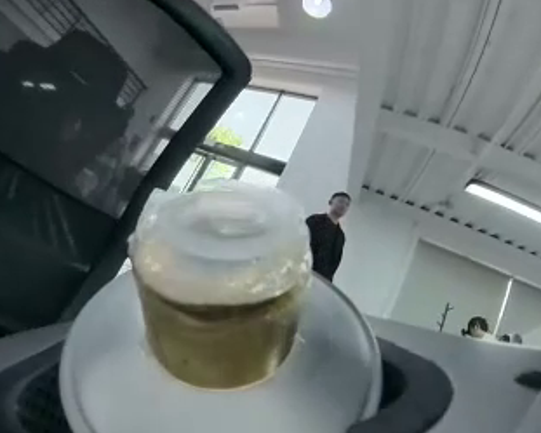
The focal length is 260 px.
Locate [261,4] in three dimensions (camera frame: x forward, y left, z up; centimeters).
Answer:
(387.7, 0.6, 379.1)

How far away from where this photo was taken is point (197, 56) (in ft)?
0.981

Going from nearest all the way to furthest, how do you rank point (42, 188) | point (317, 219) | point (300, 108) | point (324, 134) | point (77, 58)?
point (77, 58)
point (42, 188)
point (317, 219)
point (324, 134)
point (300, 108)

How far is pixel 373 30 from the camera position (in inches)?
56.50

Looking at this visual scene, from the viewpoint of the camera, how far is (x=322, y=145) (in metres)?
4.270

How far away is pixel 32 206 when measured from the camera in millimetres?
291

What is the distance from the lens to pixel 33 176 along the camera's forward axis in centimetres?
28.4

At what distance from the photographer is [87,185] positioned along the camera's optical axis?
12.76 inches

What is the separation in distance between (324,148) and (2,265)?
14.258 feet

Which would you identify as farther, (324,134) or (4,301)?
(324,134)

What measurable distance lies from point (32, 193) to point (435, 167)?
330.9cm

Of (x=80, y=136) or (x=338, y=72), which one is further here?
(x=338, y=72)

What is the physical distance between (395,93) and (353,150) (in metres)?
0.824

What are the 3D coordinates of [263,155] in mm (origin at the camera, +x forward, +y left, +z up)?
(4653, 110, 1091)

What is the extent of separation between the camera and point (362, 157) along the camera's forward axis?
2.851 m

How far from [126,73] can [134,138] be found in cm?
9.1

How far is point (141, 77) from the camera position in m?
0.291

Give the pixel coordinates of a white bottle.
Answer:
(223, 306)
